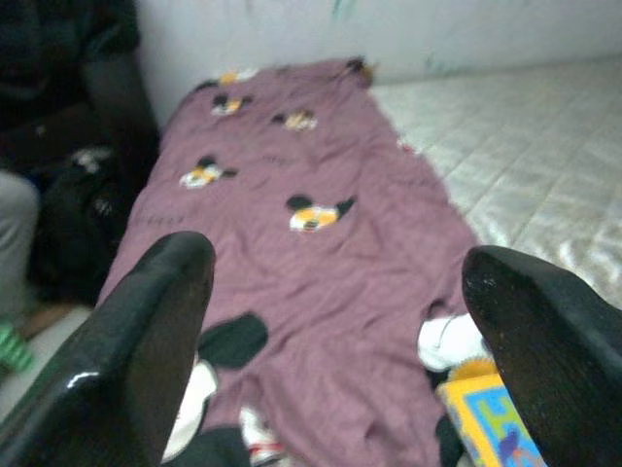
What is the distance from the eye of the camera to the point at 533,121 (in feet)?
3.336

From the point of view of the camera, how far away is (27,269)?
933mm

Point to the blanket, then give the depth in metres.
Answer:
[291, 253], 0.638 metres

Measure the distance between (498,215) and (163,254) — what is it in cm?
71.7

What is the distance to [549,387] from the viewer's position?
0.070 m

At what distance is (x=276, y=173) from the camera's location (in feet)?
2.801

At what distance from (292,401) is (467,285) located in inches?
12.39

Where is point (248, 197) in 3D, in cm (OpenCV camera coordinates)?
(-13.3, -6.9, 79.2)

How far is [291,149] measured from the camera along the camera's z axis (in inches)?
36.80

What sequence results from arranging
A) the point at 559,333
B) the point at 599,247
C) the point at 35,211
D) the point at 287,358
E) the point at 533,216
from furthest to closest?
the point at 35,211
the point at 533,216
the point at 599,247
the point at 287,358
the point at 559,333

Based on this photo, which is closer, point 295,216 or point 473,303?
point 473,303

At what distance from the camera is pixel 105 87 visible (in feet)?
3.316

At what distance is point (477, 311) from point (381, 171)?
29.46 inches

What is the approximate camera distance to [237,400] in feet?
1.361

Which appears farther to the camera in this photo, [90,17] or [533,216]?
[90,17]

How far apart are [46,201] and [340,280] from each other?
76.6 centimetres

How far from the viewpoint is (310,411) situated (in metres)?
0.360

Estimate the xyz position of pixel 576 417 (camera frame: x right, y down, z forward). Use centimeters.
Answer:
(4.2, 3.0, 6.4)
